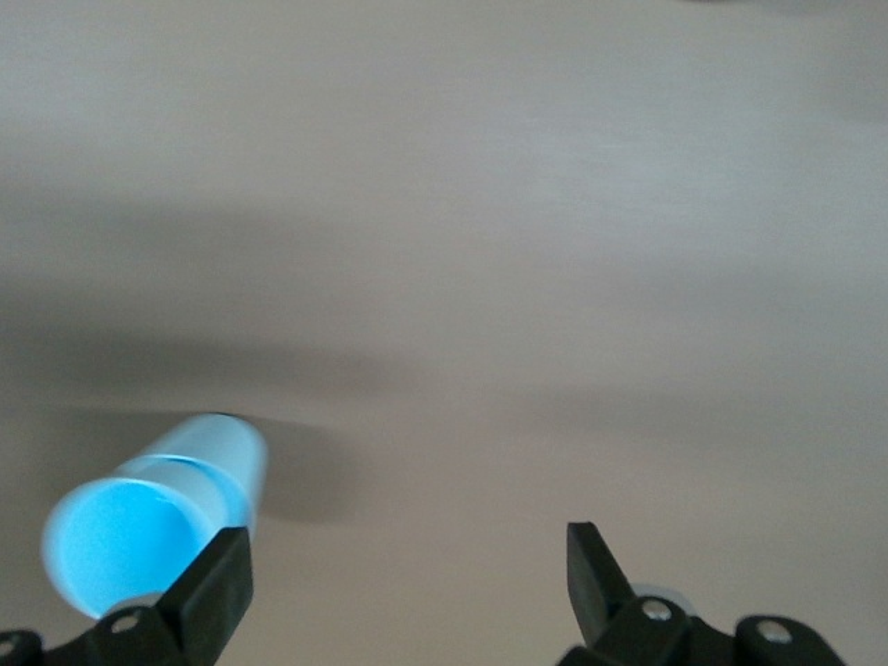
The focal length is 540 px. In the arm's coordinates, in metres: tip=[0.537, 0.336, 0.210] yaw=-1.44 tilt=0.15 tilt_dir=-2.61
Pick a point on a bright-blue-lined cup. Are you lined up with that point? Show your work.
Bright-blue-lined cup: at (128, 530)
Where the gripper would land: (410, 344)
Offset right in the picture ~ -0.153 m
Offset up in the picture ~ -0.074 m
Picture right, in the arm's axes = (cos(yaw), sin(yaw)) = (cos(-1.44), sin(-1.44)) = (0.130, -0.991)
Picture up, in the arm's axes = (-sin(yaw), cos(yaw)) = (0.991, 0.130)
Move = offset right * picture right + offset up * picture up = -0.153 * (0.130, -0.991) + (-0.074) * (0.991, 0.130) = (-0.093, 0.142) m
New position = tip + move = (0.537, 0.336) + (-0.093, 0.142) = (0.444, 0.478) m
Distance to move = sqrt((-0.093)**2 + 0.142**2) = 0.170 m
Lined up (within 0.02 m)? 0.170 >= 0.02, so no
